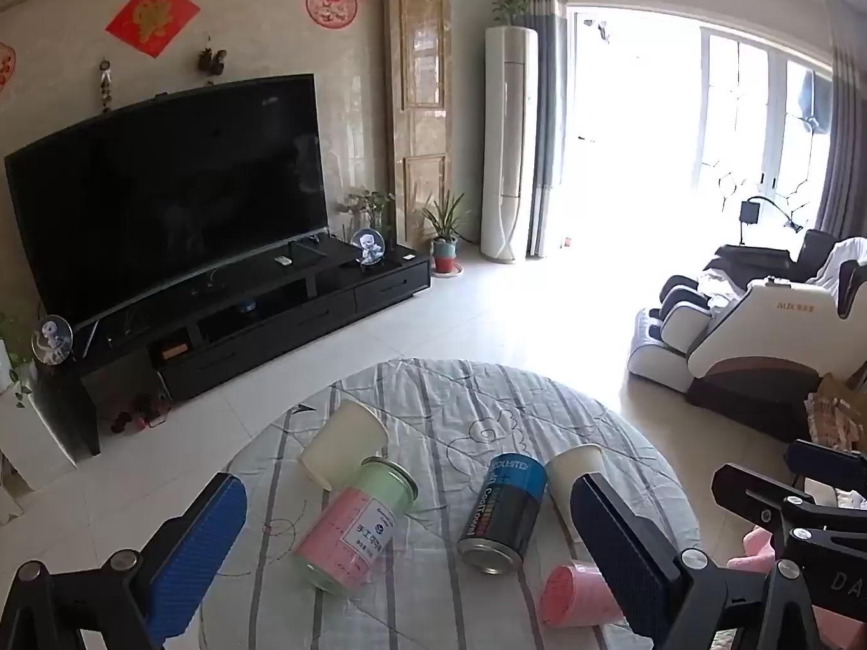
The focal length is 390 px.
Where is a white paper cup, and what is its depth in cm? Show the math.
Pixel: (352, 433)
Edge pixels: (310, 476), (374, 413)
Size in the image = √((374 − 310)² + (476 − 413)²) = 90 px
Real size ≈ 10.0 cm
Depth = focal length × real size / size in the image = 390 × 10.0 / 90 = 43.3 cm
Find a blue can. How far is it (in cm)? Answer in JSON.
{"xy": [501, 522], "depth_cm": 32.8}
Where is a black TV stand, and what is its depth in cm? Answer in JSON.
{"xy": [214, 327], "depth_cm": 163.4}
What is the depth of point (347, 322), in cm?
205.0
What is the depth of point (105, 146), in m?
1.022
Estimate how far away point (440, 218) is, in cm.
251.4
